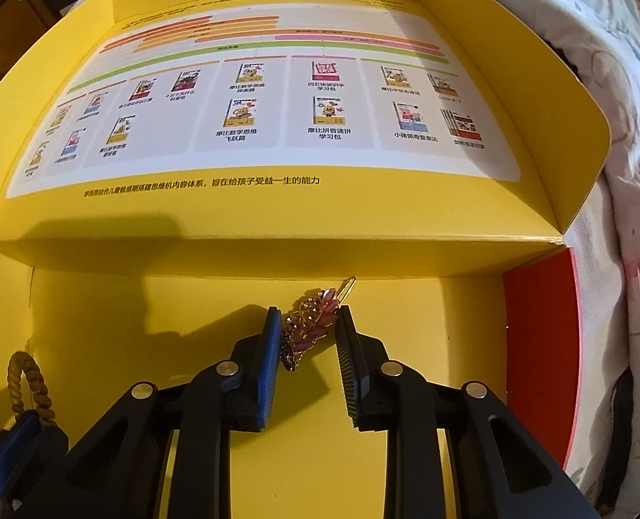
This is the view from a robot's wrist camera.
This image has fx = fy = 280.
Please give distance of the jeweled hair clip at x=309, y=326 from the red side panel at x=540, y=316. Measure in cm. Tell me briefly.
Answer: About 11.5 centimetres.
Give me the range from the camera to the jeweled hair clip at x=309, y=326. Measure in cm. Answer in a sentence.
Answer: I'd estimate 12.4 centimetres.
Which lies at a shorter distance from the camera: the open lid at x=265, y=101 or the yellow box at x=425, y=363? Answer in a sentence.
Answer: The open lid sits closer.
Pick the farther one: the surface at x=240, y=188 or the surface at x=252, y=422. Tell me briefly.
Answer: The surface at x=240, y=188, by depth.
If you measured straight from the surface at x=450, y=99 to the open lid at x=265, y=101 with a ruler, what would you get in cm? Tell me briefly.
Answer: Roughly 9.0 centimetres in a straight line.
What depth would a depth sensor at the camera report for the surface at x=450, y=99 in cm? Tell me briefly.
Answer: 11.4 centimetres, roughly.
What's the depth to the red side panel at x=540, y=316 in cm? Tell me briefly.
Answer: Around 10.8 centimetres.
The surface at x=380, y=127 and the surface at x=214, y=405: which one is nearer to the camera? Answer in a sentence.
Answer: The closer one is the surface at x=214, y=405.
